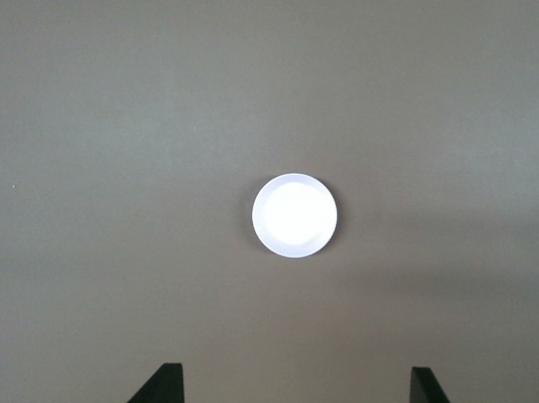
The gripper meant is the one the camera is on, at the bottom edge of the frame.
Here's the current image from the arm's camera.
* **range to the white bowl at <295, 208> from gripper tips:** 434 millimeters
